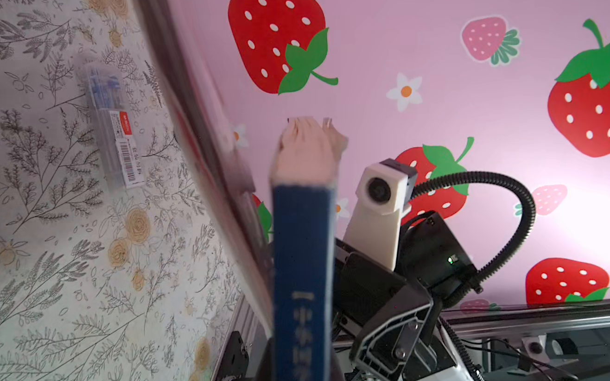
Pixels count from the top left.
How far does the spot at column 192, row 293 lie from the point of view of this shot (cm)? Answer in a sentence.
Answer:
In this image, the depth of the spot at column 192, row 293 is roughly 43.8 cm.
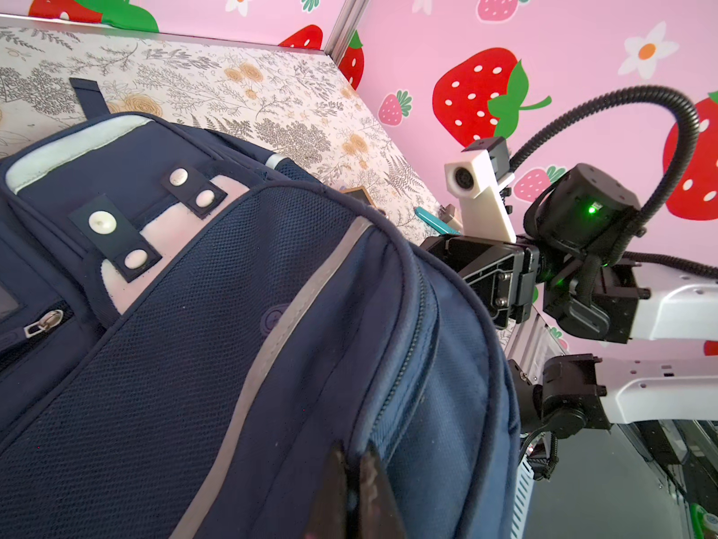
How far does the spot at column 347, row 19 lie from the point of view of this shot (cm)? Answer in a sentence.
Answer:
In this image, the depth of the spot at column 347, row 19 is roughly 71.5 cm.
